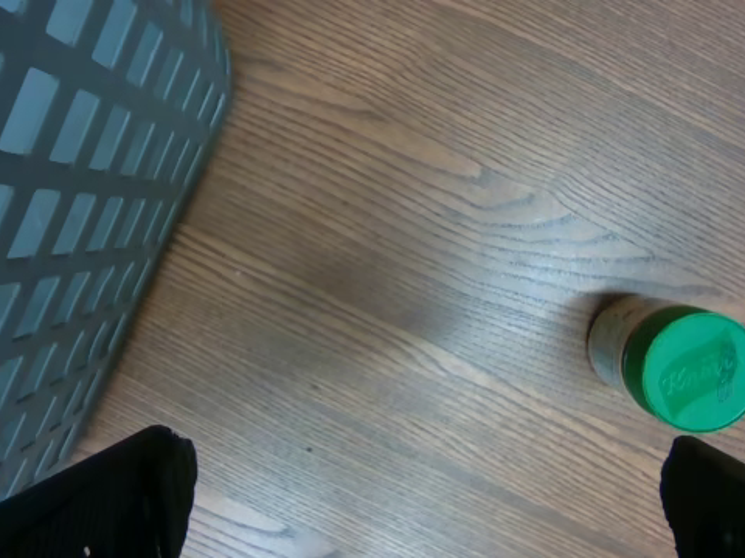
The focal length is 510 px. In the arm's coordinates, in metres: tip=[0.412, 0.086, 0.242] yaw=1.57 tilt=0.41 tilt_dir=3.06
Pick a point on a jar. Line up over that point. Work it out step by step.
Jar: pixel (674, 354)
Where the gripper would land: (406, 311)
Offset right in the image ~ 0.139 m
Offset up in the image ~ -0.012 m
Image right, in the arm's axes = (cos(yaw), sin(yaw)) = (cos(1.57), sin(1.57)) = (0.001, 1.000)
Image up, in the arm's axes = (-sin(yaw), cos(yaw)) = (-1.000, 0.001)
Move = offset right * image right + offset up * image up = 0.139 * (0.001, 1.000) + (-0.012) * (-1.000, 0.001) = (0.012, 0.139) m
Goal = tip + move = (0.412, 0.086) + (0.012, 0.139) = (0.424, 0.225) m
Distance to move = sqrt(0.012**2 + 0.139**2) = 0.140 m
Lined up before moving (within 0.02 m)? 0.140 >= 0.02, so no
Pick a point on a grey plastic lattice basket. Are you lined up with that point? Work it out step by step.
Grey plastic lattice basket: pixel (76, 86)
Where the gripper would land: (406, 311)
Offset right in the image ~ -0.110 m
Offset up in the image ~ 0.092 m
Image right, in the arm's axes = (cos(yaw), sin(yaw)) = (cos(1.57), sin(1.57)) = (0.001, 1.000)
Image up, in the arm's axes = (-sin(yaw), cos(yaw)) = (-1.000, 0.001)
Move = offset right * image right + offset up * image up = -0.110 * (0.001, 1.000) + 0.092 * (-1.000, 0.001) = (-0.092, -0.110) m
Goal = tip + move = (0.412, 0.086) + (-0.092, -0.110) = (0.320, -0.024) m
Distance to move = sqrt((-0.092)**2 + (-0.110)**2) = 0.143 m
Lined up (within 0.02 m)? 0.143 >= 0.02, so no
